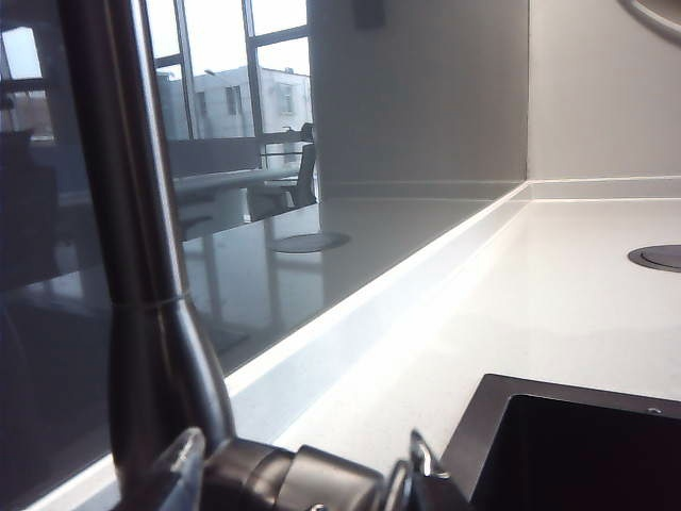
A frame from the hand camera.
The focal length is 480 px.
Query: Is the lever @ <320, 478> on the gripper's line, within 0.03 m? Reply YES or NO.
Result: NO
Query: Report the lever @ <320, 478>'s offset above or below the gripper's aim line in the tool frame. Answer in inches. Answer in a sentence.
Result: The TCP, moving up or down in the gripper's frame to center on the lever @ <320, 478>, needs to go 1.8 in down.
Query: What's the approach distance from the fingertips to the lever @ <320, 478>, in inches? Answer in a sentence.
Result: Along the tool axis, the lever @ <320, 478> sits beyond the tool tip by 1.1 in.
